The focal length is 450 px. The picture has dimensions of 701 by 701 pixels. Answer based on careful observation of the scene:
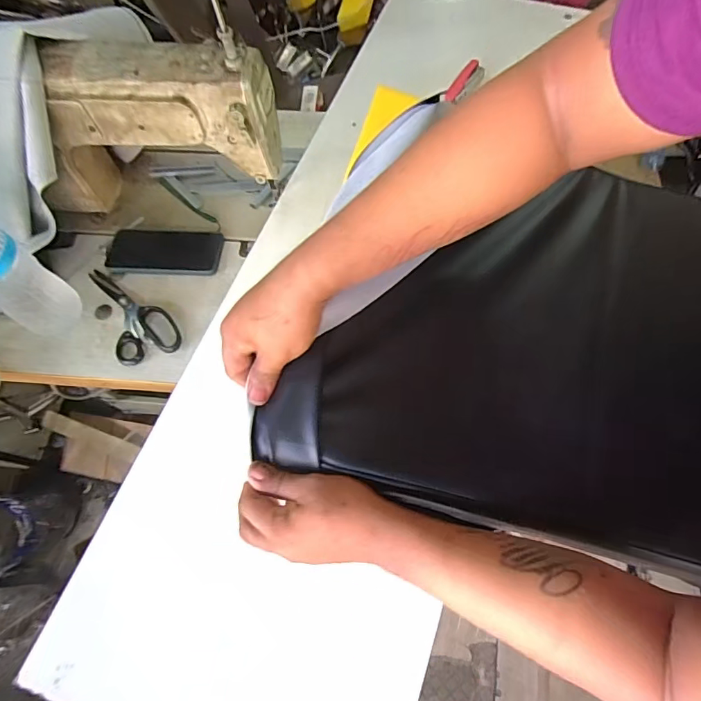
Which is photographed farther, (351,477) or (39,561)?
(39,561)

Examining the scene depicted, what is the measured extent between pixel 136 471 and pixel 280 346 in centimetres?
31.3

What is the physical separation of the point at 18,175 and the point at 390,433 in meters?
0.57

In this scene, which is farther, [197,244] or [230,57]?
[197,244]

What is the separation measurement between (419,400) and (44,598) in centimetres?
115.3

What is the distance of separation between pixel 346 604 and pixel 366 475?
221mm

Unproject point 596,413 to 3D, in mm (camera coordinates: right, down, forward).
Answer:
(254, 67, 442)

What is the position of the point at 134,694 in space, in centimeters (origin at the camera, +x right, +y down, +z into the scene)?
(-21.9, 35.5, 45.6)

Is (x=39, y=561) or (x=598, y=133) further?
(x=39, y=561)

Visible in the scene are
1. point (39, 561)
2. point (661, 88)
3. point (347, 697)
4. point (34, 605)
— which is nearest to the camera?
point (661, 88)

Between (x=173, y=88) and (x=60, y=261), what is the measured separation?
32.8 centimetres

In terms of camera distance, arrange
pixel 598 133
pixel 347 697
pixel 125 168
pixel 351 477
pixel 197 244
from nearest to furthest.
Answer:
pixel 598 133 < pixel 351 477 < pixel 347 697 < pixel 197 244 < pixel 125 168

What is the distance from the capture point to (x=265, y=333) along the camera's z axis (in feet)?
1.29

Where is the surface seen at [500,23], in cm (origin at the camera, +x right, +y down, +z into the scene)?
(29.3, -62.0, 89.9)

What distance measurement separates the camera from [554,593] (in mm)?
322

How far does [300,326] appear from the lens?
39.6 centimetres

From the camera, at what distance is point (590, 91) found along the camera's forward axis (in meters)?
0.31

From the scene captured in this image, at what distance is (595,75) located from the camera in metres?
0.30

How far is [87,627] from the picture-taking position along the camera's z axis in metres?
0.50

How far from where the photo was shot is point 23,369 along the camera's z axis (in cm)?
65.0

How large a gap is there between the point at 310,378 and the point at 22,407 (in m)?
1.22

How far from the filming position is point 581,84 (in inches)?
12.33

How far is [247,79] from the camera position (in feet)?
1.83
